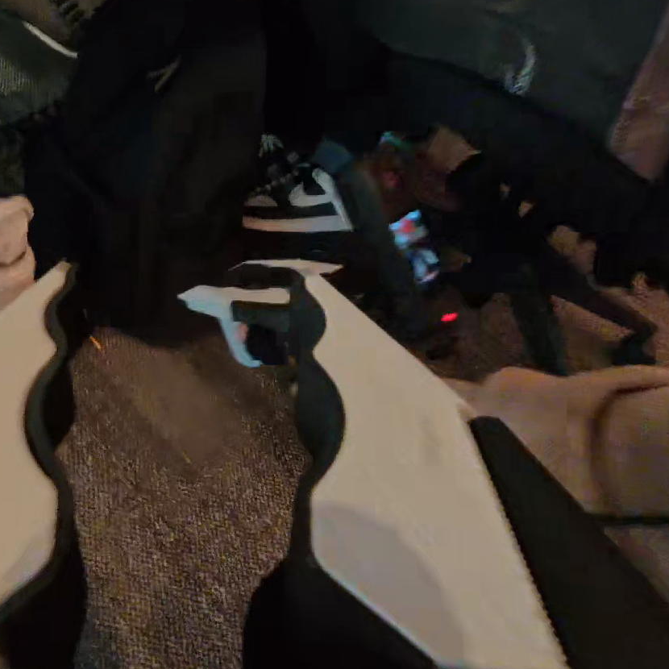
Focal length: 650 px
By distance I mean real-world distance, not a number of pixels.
How much distance lies between the spot at column 167, row 67 and the spot at column 259, row 42, point to point? Round it. 0.11 m
Range to the spot at column 176, row 336? Round it. 0.98 m
quick q: the spot at column 364, row 598 farther from cam than the spot at column 259, row 42? no
Distance between the spot at column 650, row 313 and the spot at column 140, row 6 please
Round it. 1.18 m
How far away does the spot at column 140, row 6 sit from the point where this was shot? Round it. 0.76 m
What is the distance between the spot at column 264, row 652 and the spot at column 176, row 336, measured point to point? Round it. 0.54 m
Is it the spot at column 167, row 67 or the spot at column 264, row 652 that's closer to the camera? the spot at column 264, row 652
